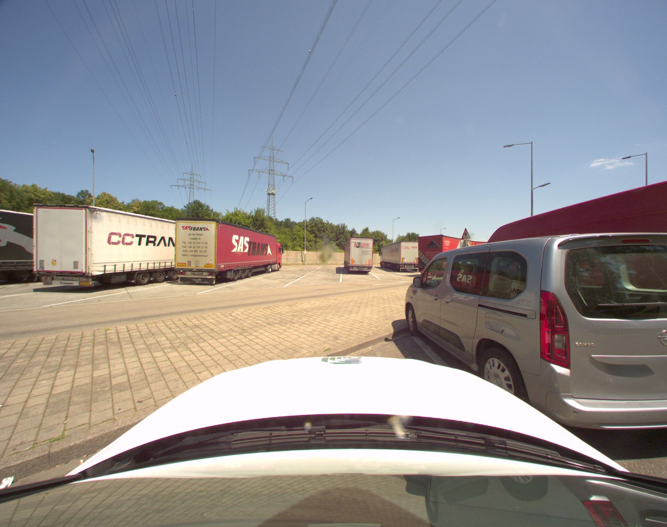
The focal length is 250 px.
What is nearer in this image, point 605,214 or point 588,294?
point 588,294

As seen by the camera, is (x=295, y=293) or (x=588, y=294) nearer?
(x=588, y=294)

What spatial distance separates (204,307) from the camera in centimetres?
821

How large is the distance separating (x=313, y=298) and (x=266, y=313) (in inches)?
105

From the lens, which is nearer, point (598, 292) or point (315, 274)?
point (598, 292)

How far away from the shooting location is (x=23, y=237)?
14052 mm

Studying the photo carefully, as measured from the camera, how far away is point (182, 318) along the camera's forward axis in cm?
604

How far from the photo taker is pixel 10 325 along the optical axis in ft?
19.9

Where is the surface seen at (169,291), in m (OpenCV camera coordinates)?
(-8.71, 1.50, 12.91)

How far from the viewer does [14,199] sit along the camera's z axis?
7293 centimetres

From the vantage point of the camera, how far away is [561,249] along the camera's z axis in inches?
83.7

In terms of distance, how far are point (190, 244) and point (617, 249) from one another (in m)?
17.2

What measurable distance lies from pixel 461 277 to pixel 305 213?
46.3m

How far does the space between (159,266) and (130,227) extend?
3121mm

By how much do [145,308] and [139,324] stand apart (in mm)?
3666

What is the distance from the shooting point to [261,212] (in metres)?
46.2

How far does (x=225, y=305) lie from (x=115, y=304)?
14.4 feet

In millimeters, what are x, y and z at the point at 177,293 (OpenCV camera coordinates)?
(-7893, 1535, 12264)

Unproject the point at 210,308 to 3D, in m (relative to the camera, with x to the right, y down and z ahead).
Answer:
(-4.08, 1.46, 7.97)

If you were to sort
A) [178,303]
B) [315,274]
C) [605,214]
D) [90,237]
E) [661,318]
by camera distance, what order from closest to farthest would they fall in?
[661,318]
[605,214]
[178,303]
[90,237]
[315,274]

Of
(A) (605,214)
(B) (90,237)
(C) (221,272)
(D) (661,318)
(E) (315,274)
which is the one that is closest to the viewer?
(D) (661,318)

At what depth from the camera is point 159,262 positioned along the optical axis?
52.0 feet

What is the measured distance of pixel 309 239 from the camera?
2099 inches
